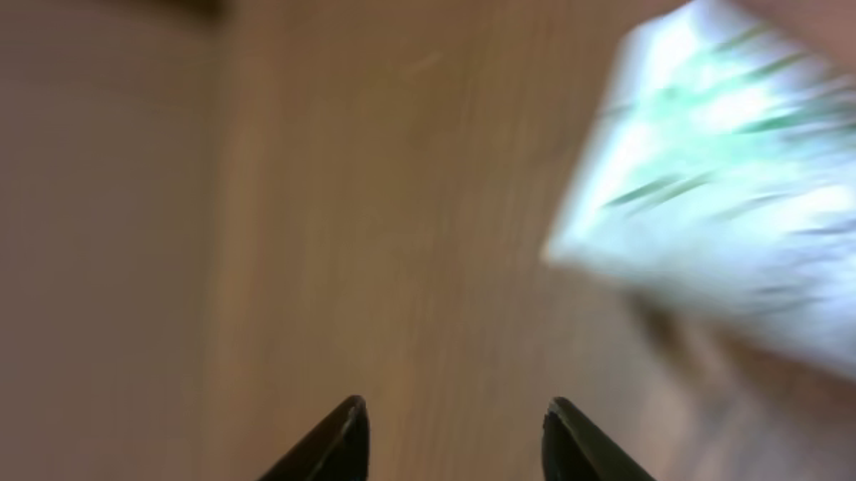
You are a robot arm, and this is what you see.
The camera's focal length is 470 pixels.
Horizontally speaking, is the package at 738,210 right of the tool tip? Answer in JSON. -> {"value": true}
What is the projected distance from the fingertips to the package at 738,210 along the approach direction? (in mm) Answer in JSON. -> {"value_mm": 56}
